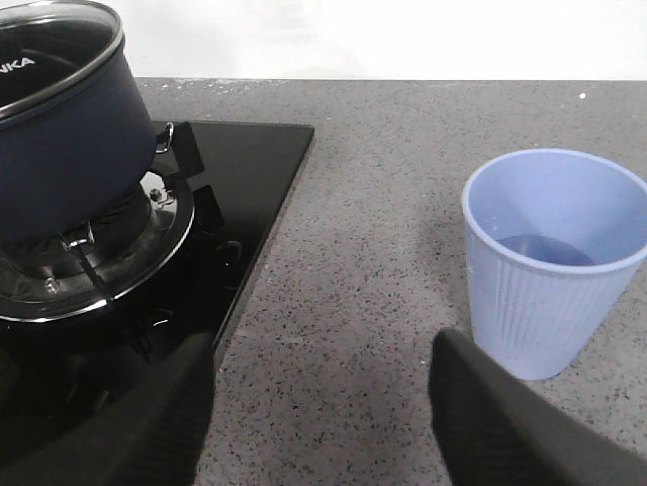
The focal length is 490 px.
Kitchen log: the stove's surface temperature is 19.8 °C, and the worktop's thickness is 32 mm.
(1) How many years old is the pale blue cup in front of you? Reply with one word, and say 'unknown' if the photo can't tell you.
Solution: Unknown
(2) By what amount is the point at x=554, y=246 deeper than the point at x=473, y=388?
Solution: Close to 16.8 centimetres.
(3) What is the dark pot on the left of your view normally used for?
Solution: It is normally used for cooking food on a stove.
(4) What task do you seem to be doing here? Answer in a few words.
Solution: Reaching towards the plastic cup
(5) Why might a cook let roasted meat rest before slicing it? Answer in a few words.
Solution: To keep its juices in
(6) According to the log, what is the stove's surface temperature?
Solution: 19.8 °C
